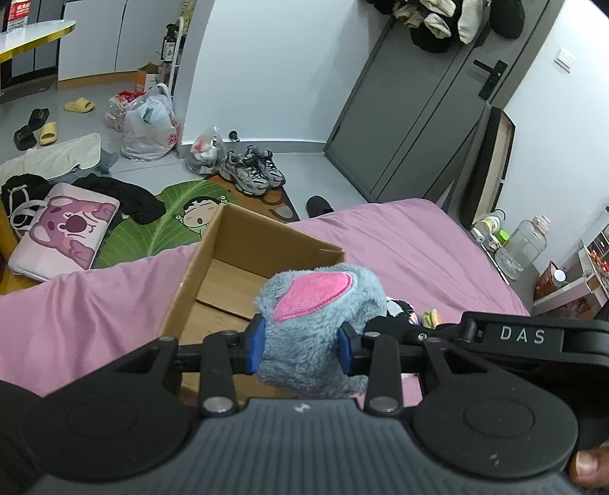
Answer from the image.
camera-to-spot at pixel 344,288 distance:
14.2 centimeters
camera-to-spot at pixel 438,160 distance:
113.5 centimeters
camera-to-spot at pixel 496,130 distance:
62.4 centimeters
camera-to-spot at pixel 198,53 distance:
84.3 centimeters
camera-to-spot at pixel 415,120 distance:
116.9 centimeters
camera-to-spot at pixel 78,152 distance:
92.5 centimeters
